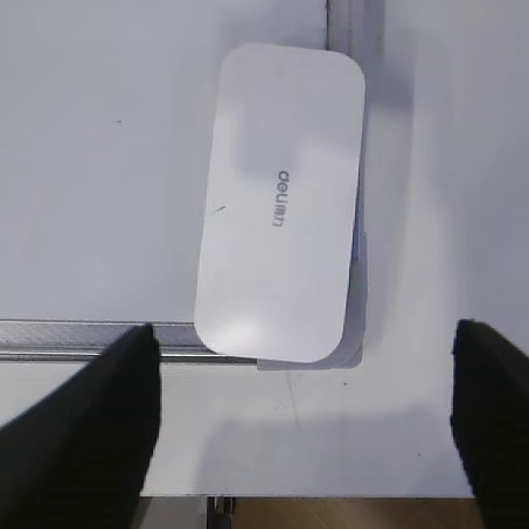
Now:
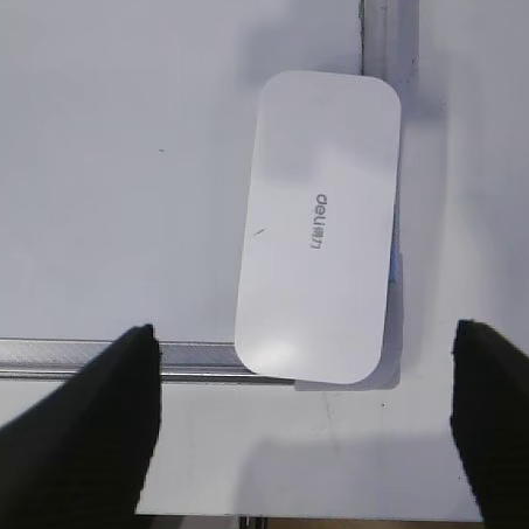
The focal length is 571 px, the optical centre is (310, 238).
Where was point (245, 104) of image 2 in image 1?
[207, 78]
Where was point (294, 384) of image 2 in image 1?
[256, 364]
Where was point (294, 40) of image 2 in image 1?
[257, 12]
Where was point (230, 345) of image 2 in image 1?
[190, 324]
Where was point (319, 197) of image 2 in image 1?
[281, 174]
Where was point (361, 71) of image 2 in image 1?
[325, 46]
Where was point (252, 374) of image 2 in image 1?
[213, 354]
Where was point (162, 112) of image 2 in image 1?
[120, 85]
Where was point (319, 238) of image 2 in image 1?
[281, 216]
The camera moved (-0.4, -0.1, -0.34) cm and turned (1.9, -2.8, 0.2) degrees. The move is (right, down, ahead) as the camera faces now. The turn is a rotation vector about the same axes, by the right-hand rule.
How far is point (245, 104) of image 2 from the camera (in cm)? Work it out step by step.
Same point in image 1: (207, 78)
Lens distortion: small
Without the rotation = (207, 78) rotated by (-1.9, 2.8, -0.2) degrees = (236, 100)
Parallax in x = 236 − 245 = -9 px, too small to triangulate
Depth by eye ≈ 27.5 cm
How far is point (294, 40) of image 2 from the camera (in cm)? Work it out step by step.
Same point in image 1: (257, 12)
Lens distortion: small
Without the rotation = (257, 12) rotated by (-1.9, 2.8, -0.2) degrees = (285, 34)
Parallax in x = 285 − 294 = -9 px, too small to triangulate
Depth by eye ≈ 27.8 cm
